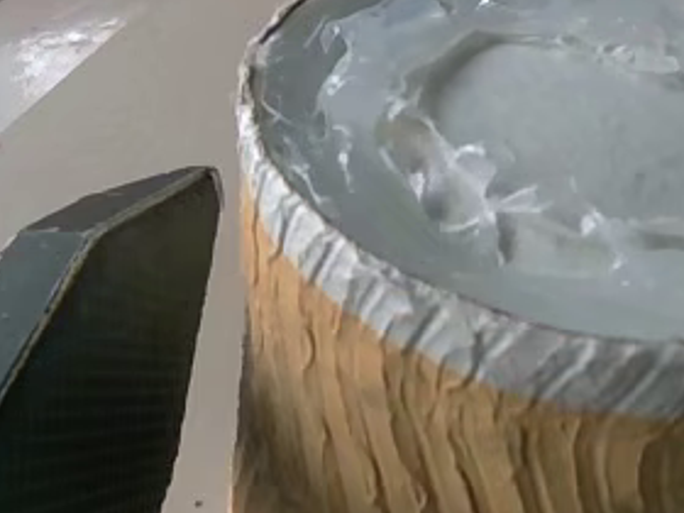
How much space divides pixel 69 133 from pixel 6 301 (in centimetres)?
13.9

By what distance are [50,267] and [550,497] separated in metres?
0.039

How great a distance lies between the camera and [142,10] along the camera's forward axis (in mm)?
239

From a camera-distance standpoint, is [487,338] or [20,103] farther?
[20,103]

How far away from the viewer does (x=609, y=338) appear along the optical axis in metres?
0.060

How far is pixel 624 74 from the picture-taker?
0.080 meters

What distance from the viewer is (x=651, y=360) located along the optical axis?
60 mm

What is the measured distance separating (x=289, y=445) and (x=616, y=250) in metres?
0.030

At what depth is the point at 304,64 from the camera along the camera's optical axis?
8.0cm

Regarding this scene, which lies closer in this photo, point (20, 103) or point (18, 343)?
point (18, 343)

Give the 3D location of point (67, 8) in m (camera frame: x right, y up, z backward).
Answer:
(-0.066, 0.061, -0.240)

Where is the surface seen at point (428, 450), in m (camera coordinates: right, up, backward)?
(0.006, -0.013, -0.067)

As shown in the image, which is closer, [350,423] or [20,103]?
[350,423]

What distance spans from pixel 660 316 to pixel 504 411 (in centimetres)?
1.2

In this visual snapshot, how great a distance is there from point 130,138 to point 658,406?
0.159 metres

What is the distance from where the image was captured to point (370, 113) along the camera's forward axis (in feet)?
0.249

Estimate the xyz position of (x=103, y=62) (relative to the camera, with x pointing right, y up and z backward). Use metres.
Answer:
(-0.053, 0.044, -0.223)

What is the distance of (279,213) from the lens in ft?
0.223

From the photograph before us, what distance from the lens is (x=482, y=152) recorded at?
7.4cm

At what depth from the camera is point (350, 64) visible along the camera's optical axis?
8.1 cm
